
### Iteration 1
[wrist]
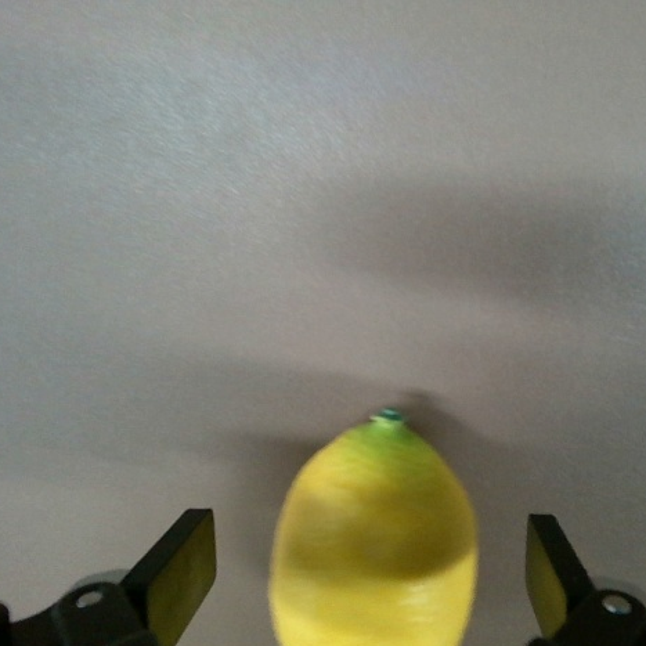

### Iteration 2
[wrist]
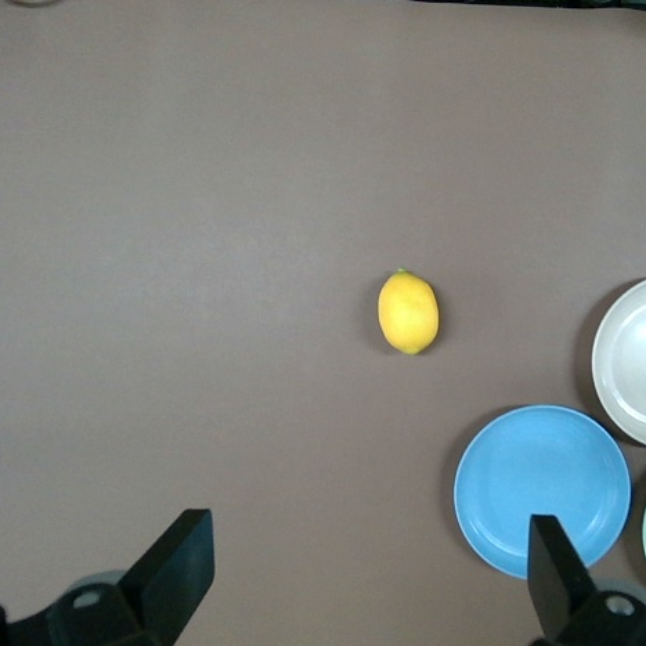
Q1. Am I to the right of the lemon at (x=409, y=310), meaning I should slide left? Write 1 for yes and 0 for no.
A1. 0

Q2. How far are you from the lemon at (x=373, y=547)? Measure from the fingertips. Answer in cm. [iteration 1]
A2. approximately 2.5 centimetres

